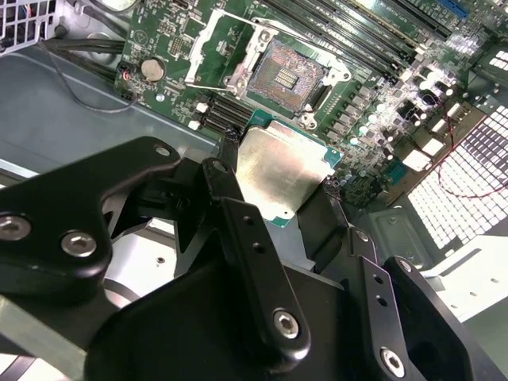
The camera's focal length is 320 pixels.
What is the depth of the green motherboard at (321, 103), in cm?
30.7
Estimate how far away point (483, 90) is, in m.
0.28
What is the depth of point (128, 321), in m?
0.06
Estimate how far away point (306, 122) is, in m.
0.31
